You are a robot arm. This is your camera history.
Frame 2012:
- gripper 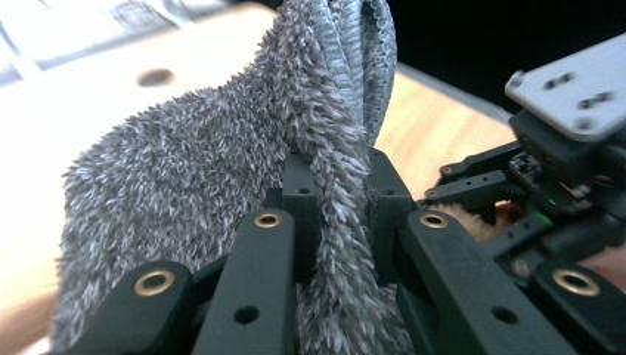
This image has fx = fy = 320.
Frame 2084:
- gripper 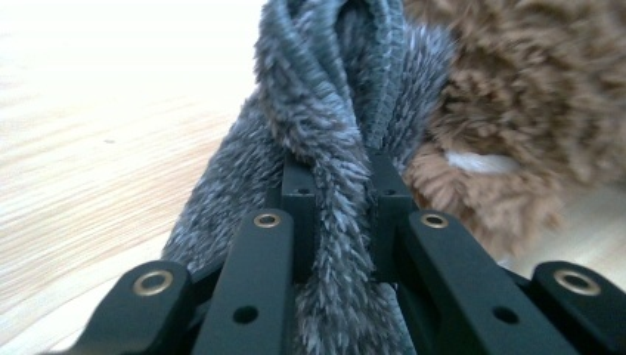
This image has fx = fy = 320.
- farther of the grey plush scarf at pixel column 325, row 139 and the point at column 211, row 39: the point at column 211, row 39
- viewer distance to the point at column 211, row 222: 113mm
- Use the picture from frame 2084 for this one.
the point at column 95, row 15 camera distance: 242mm
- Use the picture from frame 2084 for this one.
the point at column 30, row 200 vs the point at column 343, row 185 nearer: the point at column 343, row 185
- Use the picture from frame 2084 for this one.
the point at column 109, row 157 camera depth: 176mm
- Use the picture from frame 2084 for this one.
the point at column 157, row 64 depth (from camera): 217mm
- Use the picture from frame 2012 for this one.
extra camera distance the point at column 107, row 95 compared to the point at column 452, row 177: 121mm
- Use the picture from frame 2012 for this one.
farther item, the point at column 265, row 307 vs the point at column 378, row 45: the point at column 378, row 45
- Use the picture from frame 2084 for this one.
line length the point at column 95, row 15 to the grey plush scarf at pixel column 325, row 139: 252mm
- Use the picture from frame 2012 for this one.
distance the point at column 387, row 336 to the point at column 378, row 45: 101mm
